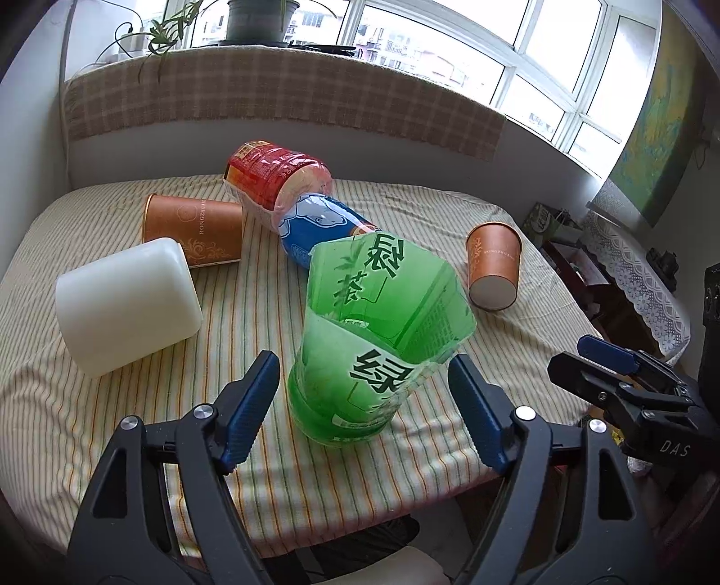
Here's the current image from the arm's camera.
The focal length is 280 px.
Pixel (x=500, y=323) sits two hundred sixty-nine millimetres from the camera.
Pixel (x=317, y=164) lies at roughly two hundred forty-one millimetres from the camera.
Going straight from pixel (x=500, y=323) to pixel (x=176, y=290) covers two hundred ninety-two millimetres.
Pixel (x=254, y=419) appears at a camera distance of eighty millimetres.
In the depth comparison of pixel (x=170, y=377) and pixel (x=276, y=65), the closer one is pixel (x=170, y=377).
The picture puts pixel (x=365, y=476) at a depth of one hundred forty millimetres.
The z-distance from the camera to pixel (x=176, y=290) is one hundred thirty-five millimetres.
